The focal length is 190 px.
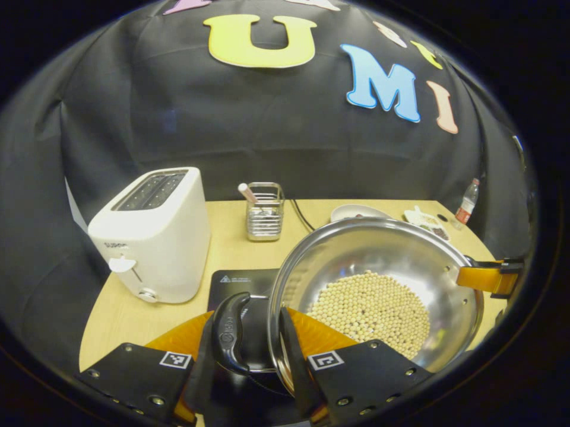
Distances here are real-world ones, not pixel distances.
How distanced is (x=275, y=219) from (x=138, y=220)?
0.29 metres

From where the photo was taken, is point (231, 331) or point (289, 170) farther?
point (289, 170)

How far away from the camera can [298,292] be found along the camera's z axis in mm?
190

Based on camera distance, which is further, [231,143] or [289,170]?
[289,170]

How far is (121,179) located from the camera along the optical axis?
41.1 centimetres

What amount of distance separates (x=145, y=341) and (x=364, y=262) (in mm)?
343

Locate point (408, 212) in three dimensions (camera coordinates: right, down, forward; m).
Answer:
(0.429, -0.008, 0.555)

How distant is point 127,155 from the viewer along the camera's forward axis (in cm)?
38.3

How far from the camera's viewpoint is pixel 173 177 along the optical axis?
288mm

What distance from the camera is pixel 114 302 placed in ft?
0.61

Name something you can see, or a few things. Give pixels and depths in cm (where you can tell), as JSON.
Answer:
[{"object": "pot", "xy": [377, 291], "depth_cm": 21.8}, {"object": "wire holder", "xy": [265, 211]}, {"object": "black glass cooktop", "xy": [241, 283]}, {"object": "glossy white toaster", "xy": [151, 237], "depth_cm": 15.8}]

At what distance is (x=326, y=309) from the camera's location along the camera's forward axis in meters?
0.19

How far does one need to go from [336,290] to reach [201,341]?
7.23 inches

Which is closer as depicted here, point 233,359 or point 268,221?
point 233,359

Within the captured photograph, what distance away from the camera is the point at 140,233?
151mm

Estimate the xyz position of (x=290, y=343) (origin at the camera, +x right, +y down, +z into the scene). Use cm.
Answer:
(0.7, 8.1, 8.2)

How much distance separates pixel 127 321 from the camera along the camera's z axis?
16.9 cm

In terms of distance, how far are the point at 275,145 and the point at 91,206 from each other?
2.218ft
